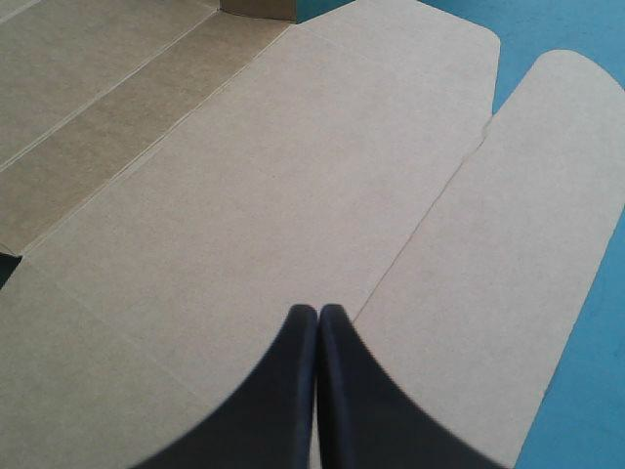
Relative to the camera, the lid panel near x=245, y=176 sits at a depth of 33.4 cm.
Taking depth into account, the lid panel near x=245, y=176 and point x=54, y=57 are 22.5 cm apart.
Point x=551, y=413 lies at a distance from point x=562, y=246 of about 10.0 cm.
